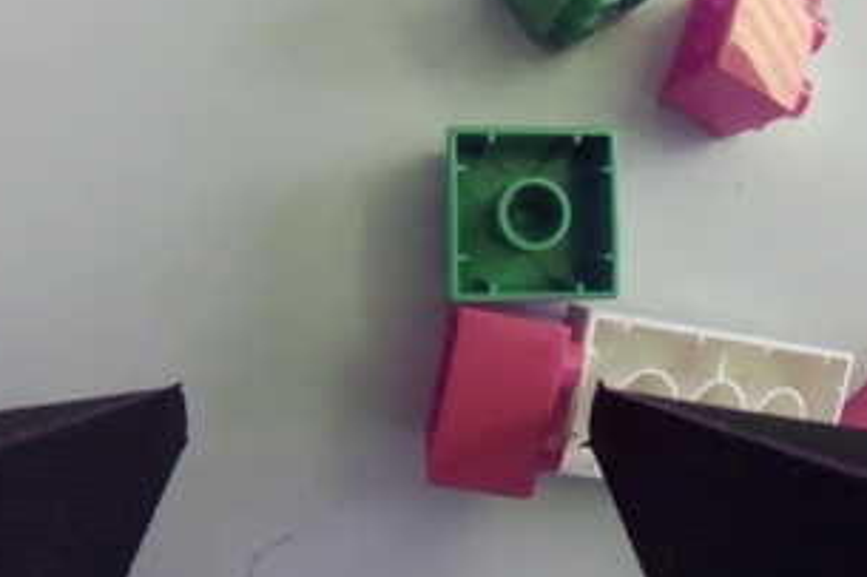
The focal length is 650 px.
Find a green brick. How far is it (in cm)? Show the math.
Location: (530, 171)
Edges: (450, 214), (615, 214)
Apparent size = 615 - 450 = 165 px
True size ~ 3.1 cm
Distance from the camera = focal length * true size / apparent size = 650 * 3.1 / 165 = 12.2 cm
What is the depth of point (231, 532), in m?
0.137
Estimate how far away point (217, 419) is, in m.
0.138
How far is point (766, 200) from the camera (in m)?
0.131
